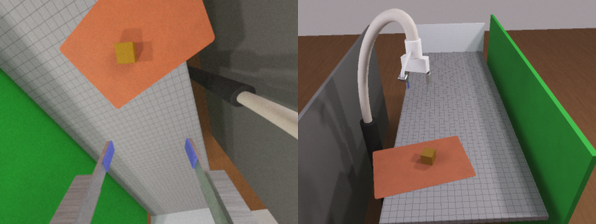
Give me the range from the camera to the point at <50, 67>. 38.1 cm
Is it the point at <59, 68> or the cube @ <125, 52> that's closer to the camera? the cube @ <125, 52>
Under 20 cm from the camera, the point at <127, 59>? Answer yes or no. no
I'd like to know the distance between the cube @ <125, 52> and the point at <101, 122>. 32.8 cm
